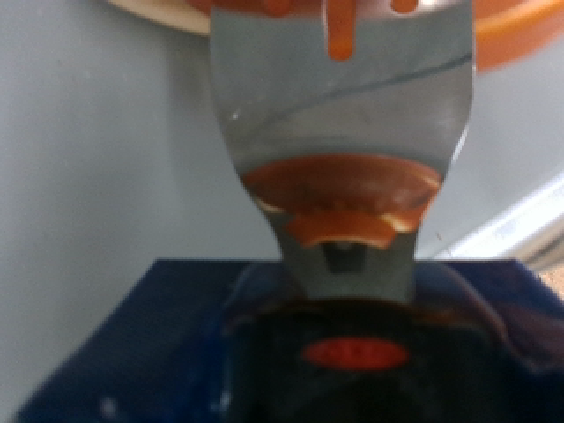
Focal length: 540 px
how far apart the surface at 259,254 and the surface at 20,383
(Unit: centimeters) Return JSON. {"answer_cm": 6.8}
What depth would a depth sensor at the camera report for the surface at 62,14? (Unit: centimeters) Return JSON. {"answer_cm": 15.4}
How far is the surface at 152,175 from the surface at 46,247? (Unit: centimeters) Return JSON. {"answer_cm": 3.3}
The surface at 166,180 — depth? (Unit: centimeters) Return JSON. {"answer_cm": 14.6}
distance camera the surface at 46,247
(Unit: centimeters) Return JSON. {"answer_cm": 14.3}
